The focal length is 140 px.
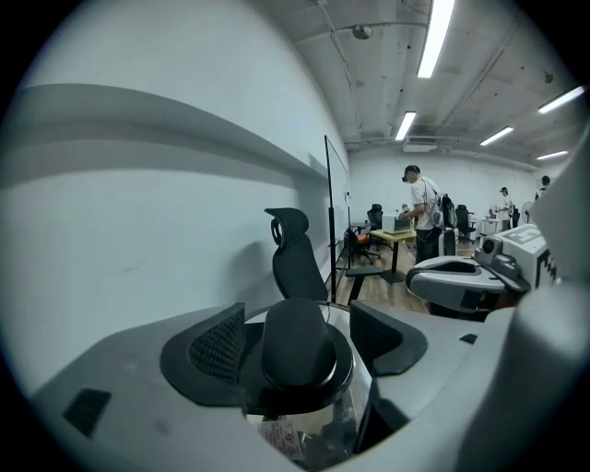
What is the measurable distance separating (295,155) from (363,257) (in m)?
2.668

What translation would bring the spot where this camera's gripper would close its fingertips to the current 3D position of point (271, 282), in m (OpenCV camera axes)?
(-0.165, 0.244, 0.742)

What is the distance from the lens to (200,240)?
1.506 ft

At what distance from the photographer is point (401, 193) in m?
3.469

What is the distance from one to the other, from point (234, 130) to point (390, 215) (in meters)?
1.963

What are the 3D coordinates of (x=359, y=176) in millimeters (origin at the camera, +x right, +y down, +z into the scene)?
(2016, -1880, 4010)

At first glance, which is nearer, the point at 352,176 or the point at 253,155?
the point at 253,155

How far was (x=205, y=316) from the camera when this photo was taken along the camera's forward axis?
6.7cm

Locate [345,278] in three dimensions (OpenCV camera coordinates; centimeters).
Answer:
(75.6, 66.8, 204.1)

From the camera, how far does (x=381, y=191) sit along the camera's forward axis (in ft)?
12.321

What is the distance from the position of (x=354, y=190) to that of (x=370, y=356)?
15.446 ft

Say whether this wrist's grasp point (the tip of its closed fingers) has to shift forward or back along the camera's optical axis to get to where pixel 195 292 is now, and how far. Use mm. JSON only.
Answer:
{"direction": "forward", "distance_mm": 321}

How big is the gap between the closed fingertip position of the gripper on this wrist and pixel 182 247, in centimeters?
48.8

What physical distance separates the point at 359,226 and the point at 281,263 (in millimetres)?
2874

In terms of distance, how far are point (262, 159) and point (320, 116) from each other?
1.248 metres

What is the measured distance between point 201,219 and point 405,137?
4765 millimetres

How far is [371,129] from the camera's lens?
284.5 cm

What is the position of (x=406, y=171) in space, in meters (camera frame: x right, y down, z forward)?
(1.361, -0.793, 1.382)

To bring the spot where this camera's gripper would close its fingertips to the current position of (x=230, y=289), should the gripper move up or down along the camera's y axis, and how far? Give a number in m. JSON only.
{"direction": "down", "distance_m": 0.189}

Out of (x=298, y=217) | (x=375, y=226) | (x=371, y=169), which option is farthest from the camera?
(x=371, y=169)

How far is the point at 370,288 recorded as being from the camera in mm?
1713

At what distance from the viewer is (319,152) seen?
1.241 m

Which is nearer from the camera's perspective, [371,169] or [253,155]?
[253,155]

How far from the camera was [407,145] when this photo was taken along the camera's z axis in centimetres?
285.5

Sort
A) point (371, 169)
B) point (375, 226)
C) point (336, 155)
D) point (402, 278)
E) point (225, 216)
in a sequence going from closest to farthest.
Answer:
point (225, 216) → point (336, 155) → point (402, 278) → point (375, 226) → point (371, 169)

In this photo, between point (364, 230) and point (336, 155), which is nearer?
point (336, 155)

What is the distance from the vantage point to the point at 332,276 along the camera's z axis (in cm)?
106.8
